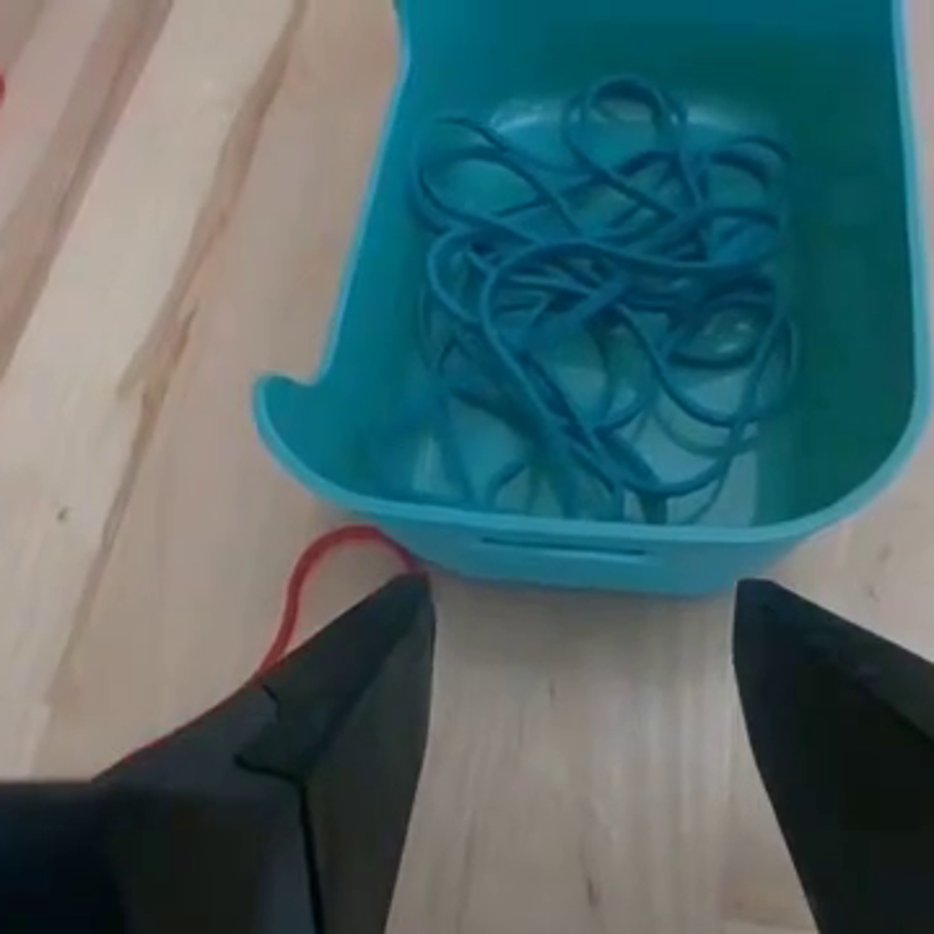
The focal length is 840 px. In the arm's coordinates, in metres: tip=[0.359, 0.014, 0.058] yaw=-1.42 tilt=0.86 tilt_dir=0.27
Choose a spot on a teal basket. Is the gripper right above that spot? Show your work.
Teal basket: at (784, 66)
Going straight down, the gripper lands at: (604, 719)
Gap right in the picture: about 0.050 m
Gap up in the picture: about 0.144 m
Picture right, in the arm's axes = (cos(yaw), sin(yaw)) = (cos(-1.42), sin(-1.42)) = (0.150, -0.989)
Picture up, in the arm's axes = (-sin(yaw), cos(yaw)) = (0.989, 0.150)
Move = gap right * picture right + gap up * picture up = 0.050 * (0.150, -0.989) + 0.144 * (0.989, 0.150) = (0.150, -0.028) m
New position = tip + move = (0.359, 0.014) + (0.150, -0.028) = (0.509, -0.014) m
Distance to move = sqrt(0.150^2 + (-0.028)^2) = 0.153 m
Lined up (within 0.02 m)? 0.153 >= 0.02, so no
